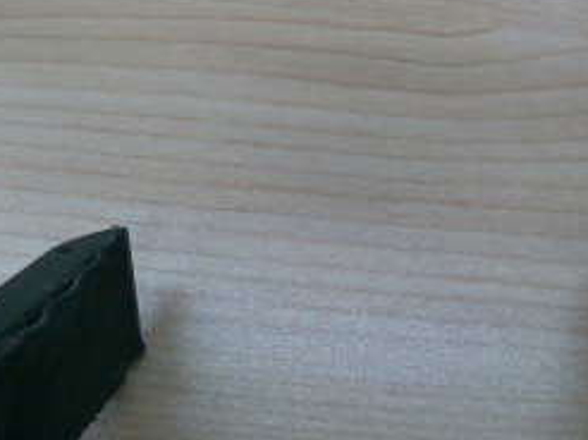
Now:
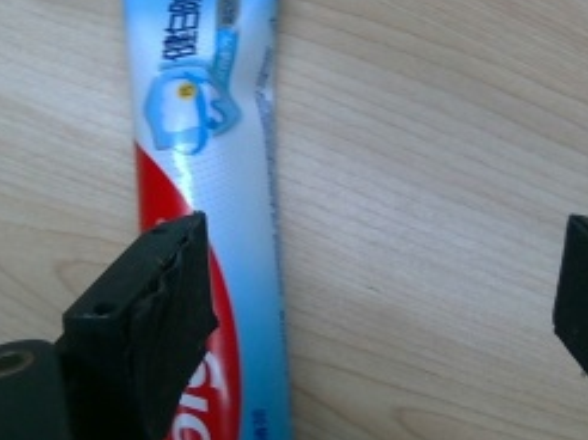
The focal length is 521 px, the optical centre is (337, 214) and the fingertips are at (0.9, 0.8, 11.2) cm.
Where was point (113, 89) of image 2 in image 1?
out of view
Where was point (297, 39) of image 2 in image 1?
out of view
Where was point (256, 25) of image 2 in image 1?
out of view
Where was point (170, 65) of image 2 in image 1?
out of view
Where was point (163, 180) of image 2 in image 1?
out of view
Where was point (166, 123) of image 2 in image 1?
out of view
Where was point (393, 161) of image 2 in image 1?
[114, 178]
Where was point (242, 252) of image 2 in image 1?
out of view
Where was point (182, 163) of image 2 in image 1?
out of view
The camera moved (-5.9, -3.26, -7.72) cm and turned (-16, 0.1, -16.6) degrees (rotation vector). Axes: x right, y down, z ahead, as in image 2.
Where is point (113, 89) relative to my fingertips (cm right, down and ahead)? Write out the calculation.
Match in image 1: out of view, so can't triangulate
Depth by eye ~ 17.7 cm
Right of the camera = (x - centre x) * depth / focal length = (113 - 337) * 17.7 / 521 = -7.6 cm
Down from the camera = (y - centre y) * depth / focal length = (89 - 214) * 17.7 / 521 = -4.2 cm
Offset = (right, down, depth) - fingertips = (-7.6, -4.2, 17.7) - (0.9, 0.8, 11.2) = (-8.5, -5.0, 6.5) cm
Would the fingertips close on that exact spot? no
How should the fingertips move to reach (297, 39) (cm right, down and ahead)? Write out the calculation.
Match in image 1: out of view, so can't triangulate
Depth by eye ~ 18.6 cm
Right of the camera = (x - centre x) * depth / focal length = (297 - 337) * 18.6 / 521 = -1.4 cm
Down from the camera = (y - centre y) * depth / focal length = (39 - 214) * 18.6 / 521 = -6.2 cm
Offset = (right, down, depth) - fingertips = (-1.4, -6.2, 18.6) - (0.9, 0.8, 11.2) = (-2.3, -7.0, 7.4) cm
Would the fingertips close on that exact spot? no
